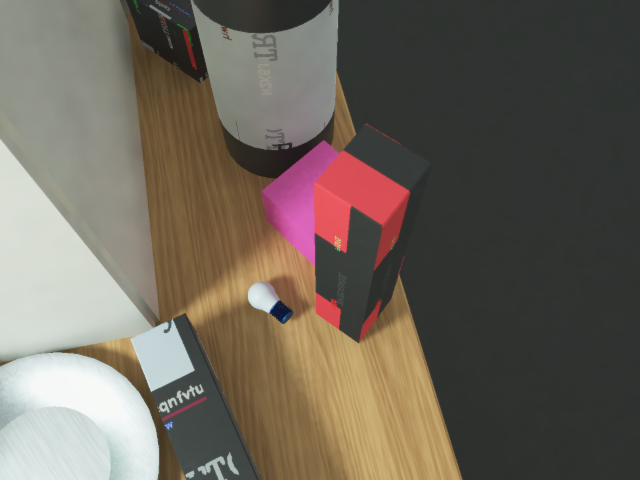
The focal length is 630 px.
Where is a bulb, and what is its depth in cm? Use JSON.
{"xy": [269, 301], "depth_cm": 42.4}
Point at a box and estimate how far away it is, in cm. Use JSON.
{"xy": [364, 227], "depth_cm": 27.7}
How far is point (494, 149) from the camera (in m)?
1.237
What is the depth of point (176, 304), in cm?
44.1
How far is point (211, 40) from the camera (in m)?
0.366
